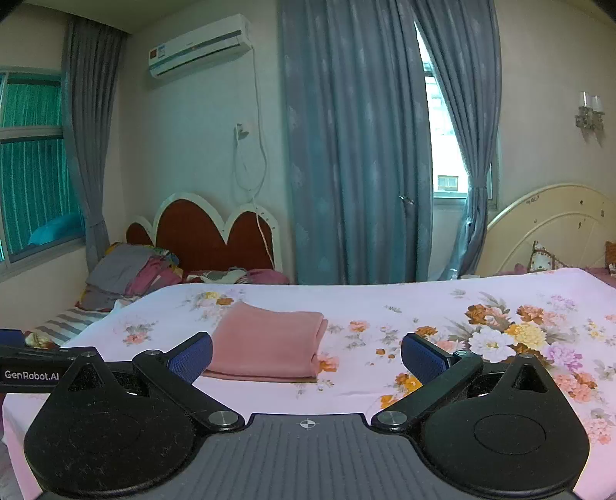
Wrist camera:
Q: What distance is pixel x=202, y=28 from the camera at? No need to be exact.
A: 1.3 metres.
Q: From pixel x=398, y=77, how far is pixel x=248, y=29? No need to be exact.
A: 1.0 metres.
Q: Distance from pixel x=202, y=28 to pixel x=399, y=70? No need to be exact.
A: 1.3 metres.
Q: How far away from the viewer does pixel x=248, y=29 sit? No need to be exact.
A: 1.4 metres.
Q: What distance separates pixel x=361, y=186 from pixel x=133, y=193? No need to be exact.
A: 1.8 metres.
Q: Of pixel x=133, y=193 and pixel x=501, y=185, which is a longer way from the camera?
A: Pixel x=133, y=193.
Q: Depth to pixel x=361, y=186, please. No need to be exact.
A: 1.6 metres.
